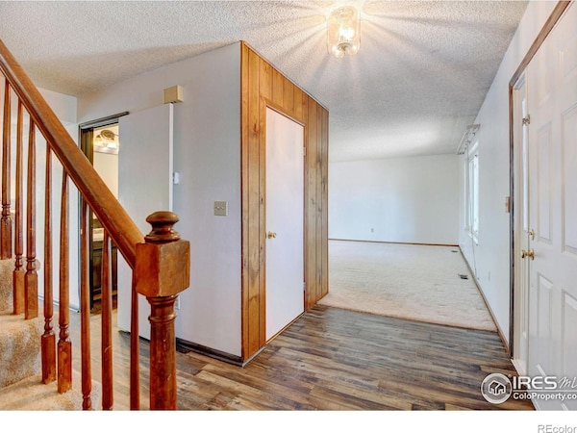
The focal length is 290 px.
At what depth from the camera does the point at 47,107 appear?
1.12 metres

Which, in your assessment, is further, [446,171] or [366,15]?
[446,171]

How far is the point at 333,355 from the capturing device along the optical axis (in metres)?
2.20

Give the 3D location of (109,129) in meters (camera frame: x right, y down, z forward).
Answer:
(-2.53, -1.23, 4.12)

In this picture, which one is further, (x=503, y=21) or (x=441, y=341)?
(x=441, y=341)

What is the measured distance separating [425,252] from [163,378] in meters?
6.66

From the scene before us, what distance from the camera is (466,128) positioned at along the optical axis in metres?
4.33

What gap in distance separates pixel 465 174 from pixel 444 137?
1.08 m

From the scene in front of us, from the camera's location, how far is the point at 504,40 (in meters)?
2.11

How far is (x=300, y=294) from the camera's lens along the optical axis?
2.97 meters

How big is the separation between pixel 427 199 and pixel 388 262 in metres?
2.96

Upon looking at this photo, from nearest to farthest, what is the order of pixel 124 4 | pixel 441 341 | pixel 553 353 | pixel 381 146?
pixel 553 353
pixel 124 4
pixel 441 341
pixel 381 146

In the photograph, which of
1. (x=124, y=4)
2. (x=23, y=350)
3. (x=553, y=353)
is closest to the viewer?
(x=23, y=350)

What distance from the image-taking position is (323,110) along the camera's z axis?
355cm

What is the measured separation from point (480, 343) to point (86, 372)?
8.77 feet

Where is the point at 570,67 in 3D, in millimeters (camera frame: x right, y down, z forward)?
(1235, -650, 1257)

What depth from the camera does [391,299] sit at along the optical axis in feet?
11.2

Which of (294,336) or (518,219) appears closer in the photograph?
(518,219)

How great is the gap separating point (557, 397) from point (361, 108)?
323 cm

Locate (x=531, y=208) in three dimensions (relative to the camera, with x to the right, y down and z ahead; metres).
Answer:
(1.49, -0.05, 1.76)

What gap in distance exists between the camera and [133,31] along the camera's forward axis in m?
2.00

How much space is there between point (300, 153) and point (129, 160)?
1587 mm

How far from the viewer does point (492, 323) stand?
8.78 ft
